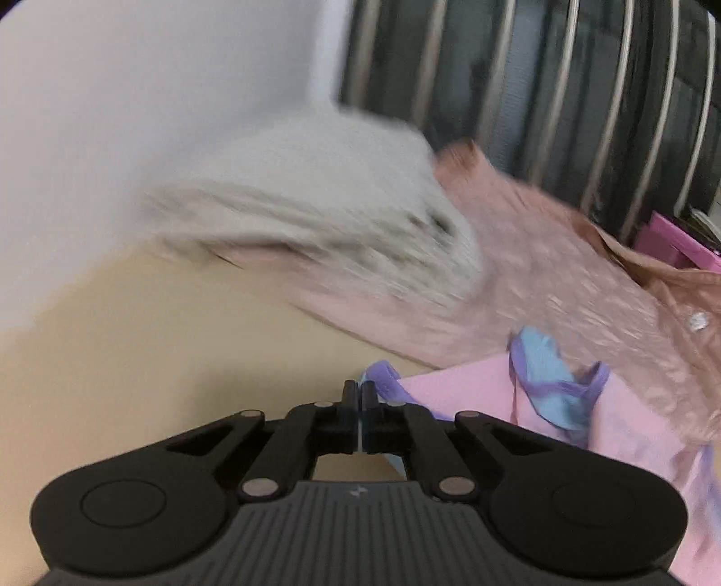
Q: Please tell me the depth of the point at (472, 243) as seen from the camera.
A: About 30.7 centimeters.
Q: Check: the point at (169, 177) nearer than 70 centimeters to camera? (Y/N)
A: Y.
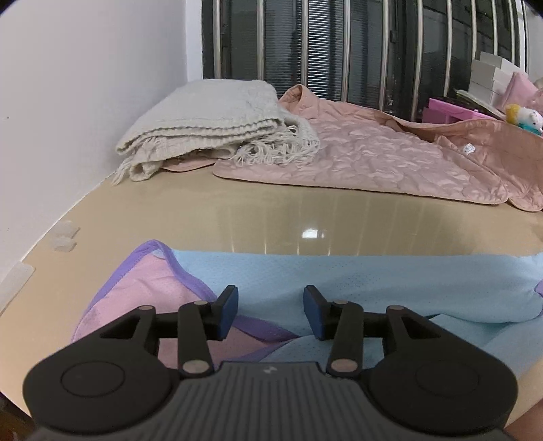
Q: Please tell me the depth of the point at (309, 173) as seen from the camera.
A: About 33.7 centimeters.
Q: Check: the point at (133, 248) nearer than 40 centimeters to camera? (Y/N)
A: Y.
